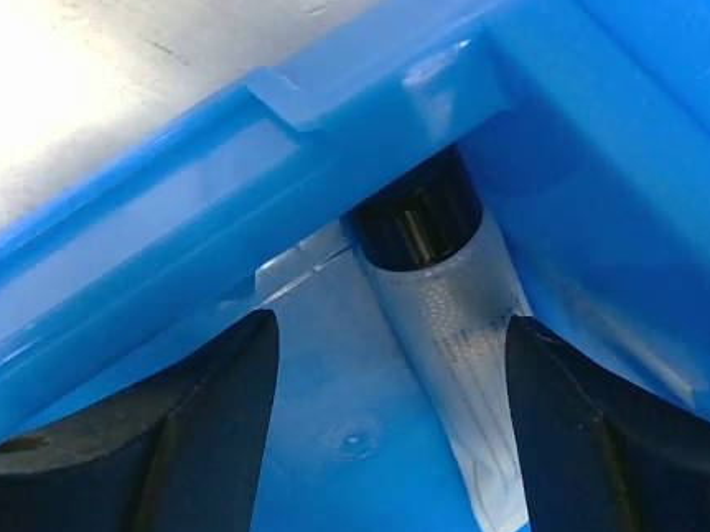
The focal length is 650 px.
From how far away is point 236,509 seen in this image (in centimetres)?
11.9

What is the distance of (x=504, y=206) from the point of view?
5.29 inches

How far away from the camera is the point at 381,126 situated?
96 mm

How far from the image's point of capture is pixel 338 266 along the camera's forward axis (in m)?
0.16

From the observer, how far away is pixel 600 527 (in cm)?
8.2

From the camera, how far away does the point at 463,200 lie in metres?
0.14

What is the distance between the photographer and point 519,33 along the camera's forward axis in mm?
91

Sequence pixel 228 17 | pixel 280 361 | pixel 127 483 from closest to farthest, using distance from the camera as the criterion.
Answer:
pixel 127 483 → pixel 228 17 → pixel 280 361

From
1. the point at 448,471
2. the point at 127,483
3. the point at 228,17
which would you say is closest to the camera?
the point at 127,483

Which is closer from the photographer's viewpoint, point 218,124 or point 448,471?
point 218,124

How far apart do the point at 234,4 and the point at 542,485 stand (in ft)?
0.35

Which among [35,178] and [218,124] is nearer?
[218,124]

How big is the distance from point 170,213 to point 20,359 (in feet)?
0.10

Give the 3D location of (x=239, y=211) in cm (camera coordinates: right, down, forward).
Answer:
(-1.7, -0.8, 9.6)

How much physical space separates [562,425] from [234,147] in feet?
0.22

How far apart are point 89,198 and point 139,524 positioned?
0.06 meters

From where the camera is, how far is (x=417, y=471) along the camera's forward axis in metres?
0.20

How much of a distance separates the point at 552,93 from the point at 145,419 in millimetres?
70

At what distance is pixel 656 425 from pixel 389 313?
84 millimetres

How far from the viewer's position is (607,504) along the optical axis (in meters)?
0.08

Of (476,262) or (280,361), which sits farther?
(280,361)

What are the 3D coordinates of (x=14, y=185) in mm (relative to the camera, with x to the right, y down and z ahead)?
(-68, -16, 133)

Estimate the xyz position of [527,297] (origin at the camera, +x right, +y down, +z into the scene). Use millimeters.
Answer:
(43, 8, 158)
